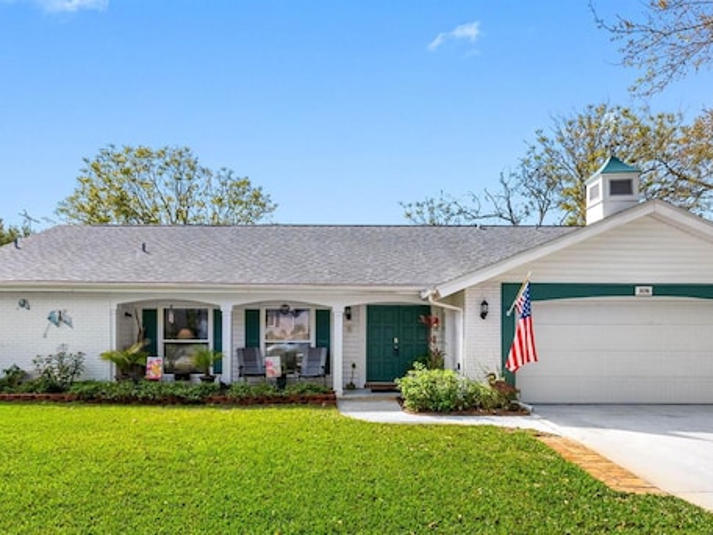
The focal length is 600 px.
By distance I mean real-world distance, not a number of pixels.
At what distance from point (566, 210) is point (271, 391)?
65.3 feet

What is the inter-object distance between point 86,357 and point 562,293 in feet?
31.4

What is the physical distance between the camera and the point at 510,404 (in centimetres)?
1037

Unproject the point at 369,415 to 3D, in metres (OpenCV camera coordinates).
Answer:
(0.23, 2.49, 10.12)

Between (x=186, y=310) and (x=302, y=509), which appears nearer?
(x=302, y=509)

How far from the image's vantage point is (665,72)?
5.87 metres

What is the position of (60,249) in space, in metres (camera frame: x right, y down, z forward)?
(-6.93, -0.42, 14.64)

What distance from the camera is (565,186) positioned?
2716 centimetres

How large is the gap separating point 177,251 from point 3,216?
33.0m

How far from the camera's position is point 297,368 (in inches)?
529

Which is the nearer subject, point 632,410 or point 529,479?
point 529,479

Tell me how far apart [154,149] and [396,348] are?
24.0 metres

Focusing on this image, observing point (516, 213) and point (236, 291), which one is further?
point (516, 213)

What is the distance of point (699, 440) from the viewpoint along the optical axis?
801cm

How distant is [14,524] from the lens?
5020 millimetres

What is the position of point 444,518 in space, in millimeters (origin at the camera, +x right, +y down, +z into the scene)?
(748, 2115, 5009)

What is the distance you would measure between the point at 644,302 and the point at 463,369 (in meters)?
3.75

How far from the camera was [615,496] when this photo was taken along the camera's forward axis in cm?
553

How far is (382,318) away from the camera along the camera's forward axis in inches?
531

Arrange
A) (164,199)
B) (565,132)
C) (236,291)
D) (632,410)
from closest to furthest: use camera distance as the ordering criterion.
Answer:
(632,410), (236,291), (565,132), (164,199)

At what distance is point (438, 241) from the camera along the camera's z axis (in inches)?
592

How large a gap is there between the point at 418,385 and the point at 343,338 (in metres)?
3.23

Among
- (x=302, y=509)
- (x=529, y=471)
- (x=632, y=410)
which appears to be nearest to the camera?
(x=302, y=509)
